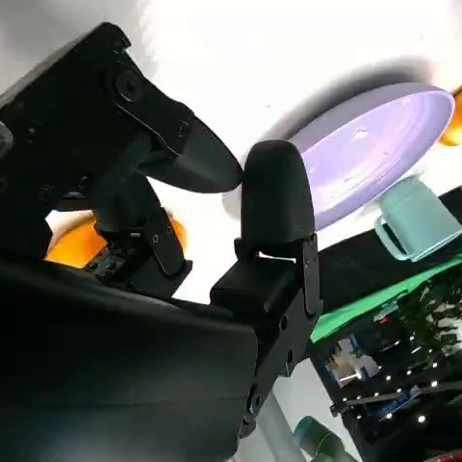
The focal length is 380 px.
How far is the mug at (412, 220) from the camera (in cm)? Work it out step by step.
Physical span ≈ 9.3 cm
Endpoints: (383, 245), (439, 200)
Apparent span = √((439 − 383)² + (245 − 200)²) = 72 px
Distance = focal length × physical span ÷ apparent span = 380 × 9.3 ÷ 72 = 49.1 cm
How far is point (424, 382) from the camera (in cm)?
422.9
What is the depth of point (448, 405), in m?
4.080
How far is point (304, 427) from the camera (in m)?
1.385
